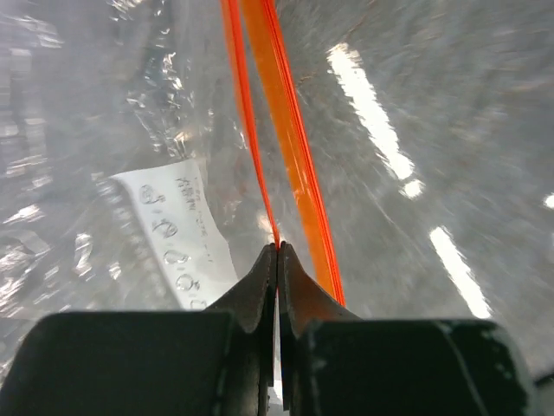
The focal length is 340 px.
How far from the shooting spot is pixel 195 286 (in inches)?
8.54

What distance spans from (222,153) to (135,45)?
65 millimetres

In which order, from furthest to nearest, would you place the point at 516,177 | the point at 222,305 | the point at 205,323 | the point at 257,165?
1. the point at 516,177
2. the point at 257,165
3. the point at 222,305
4. the point at 205,323

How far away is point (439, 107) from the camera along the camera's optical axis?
7.35 inches

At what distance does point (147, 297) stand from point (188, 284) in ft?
0.097

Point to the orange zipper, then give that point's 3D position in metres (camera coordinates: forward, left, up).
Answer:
(290, 130), at (0.181, -0.004, 0.042)

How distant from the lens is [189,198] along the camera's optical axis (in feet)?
0.635

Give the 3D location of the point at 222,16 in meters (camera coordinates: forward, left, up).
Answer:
(0.158, 0.028, 0.090)

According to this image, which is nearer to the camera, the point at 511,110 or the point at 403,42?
the point at 403,42

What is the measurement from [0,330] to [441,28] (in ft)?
1.043

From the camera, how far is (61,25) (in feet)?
0.500

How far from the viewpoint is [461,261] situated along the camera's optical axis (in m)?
0.234

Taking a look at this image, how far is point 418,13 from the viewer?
16.6 cm

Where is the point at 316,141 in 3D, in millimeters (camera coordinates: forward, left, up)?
(188, -19, 37)

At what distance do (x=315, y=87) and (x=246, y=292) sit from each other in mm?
123

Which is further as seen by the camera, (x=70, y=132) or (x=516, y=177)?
(x=516, y=177)

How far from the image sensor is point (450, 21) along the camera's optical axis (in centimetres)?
16.9

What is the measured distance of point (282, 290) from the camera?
3.75 inches
